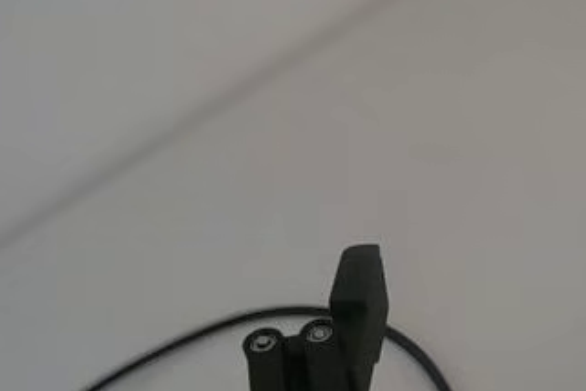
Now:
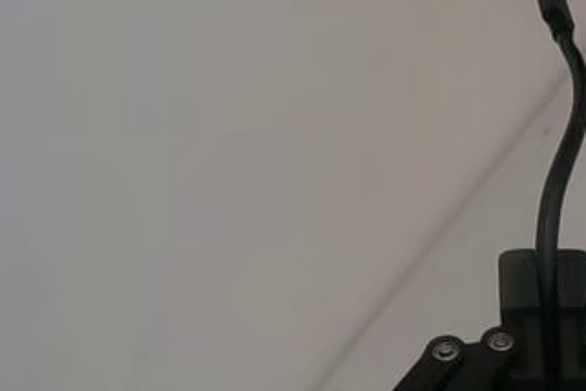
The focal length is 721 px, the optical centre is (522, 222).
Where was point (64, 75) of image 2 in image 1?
out of view
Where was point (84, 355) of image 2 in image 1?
[108, 11]
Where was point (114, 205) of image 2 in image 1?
out of view
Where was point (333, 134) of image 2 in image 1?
out of view
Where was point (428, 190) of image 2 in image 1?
out of view
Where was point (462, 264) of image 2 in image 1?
[539, 86]
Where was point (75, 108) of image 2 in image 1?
out of view
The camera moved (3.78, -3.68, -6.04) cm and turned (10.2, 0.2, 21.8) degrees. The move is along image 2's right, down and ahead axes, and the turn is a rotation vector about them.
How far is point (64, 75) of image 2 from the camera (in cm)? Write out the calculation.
In image 1: out of view, so can't triangulate
Depth by eye ≈ 41.8 cm
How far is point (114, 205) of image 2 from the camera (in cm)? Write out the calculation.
In image 1: out of view, so can't triangulate
Depth by eye ≈ 43.7 cm
